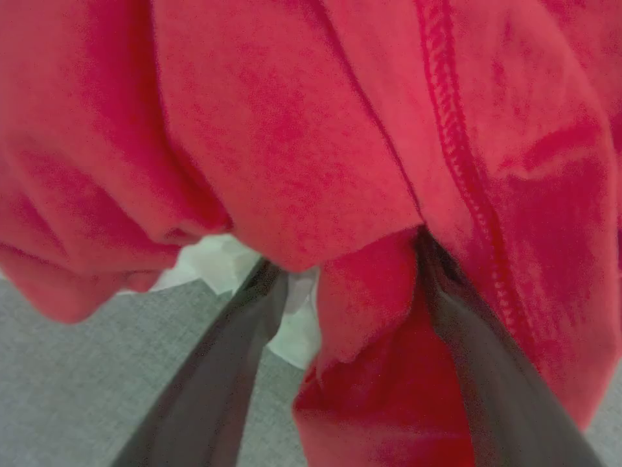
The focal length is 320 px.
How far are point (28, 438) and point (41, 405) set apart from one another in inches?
0.55

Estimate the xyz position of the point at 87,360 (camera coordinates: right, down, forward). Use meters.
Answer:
(-0.075, 0.043, 0.113)

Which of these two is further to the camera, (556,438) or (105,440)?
(105,440)

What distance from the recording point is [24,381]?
11.4 centimetres

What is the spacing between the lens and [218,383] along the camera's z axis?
0.066 m

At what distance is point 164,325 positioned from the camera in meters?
0.107

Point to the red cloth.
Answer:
(319, 130)

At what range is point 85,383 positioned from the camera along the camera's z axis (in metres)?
0.113

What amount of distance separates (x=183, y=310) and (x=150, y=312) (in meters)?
0.013

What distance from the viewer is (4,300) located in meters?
0.112

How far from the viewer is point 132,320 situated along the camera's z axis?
0.111 m

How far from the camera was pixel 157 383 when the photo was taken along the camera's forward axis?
0.363 feet

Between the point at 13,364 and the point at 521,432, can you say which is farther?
the point at 13,364

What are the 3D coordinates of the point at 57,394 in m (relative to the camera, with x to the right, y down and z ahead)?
(-0.086, 0.055, 0.114)

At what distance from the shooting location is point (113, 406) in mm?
113

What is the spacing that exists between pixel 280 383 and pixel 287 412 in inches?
0.68
